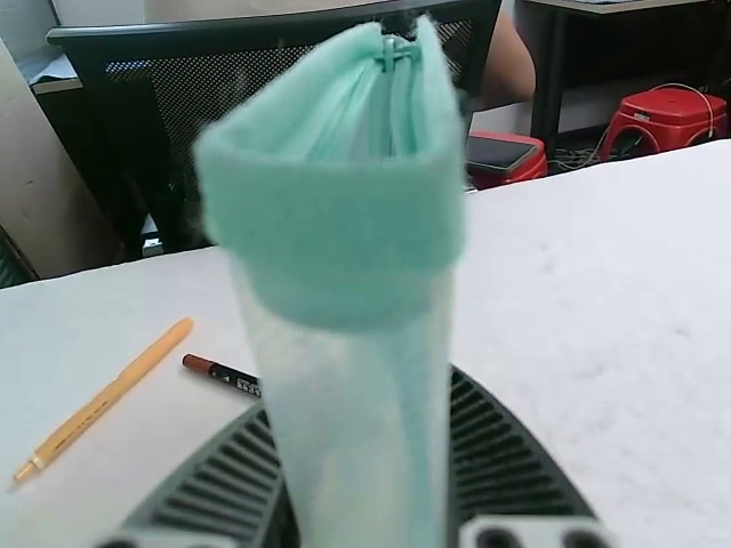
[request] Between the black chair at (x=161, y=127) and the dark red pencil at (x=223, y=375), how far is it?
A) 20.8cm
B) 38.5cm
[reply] B)
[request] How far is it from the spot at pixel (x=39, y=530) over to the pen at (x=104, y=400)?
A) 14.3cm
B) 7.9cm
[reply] B)
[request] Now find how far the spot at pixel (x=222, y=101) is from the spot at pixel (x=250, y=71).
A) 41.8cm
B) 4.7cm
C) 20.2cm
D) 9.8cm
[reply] B)
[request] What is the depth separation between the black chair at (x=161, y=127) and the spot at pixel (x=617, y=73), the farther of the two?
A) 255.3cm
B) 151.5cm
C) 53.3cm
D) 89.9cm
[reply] B)
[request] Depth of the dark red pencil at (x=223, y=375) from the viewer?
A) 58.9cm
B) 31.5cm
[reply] B)
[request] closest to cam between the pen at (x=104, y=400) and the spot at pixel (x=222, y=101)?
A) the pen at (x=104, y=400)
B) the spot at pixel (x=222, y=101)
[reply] A)
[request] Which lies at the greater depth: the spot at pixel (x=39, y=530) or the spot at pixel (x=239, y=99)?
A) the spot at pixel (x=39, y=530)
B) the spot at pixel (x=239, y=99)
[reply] B)
